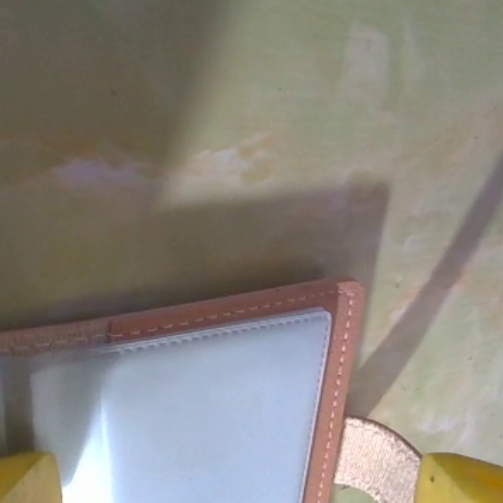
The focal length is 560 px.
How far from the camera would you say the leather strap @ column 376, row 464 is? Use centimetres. 15.4
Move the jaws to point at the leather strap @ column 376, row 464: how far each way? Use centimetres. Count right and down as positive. 3.9, 4.9
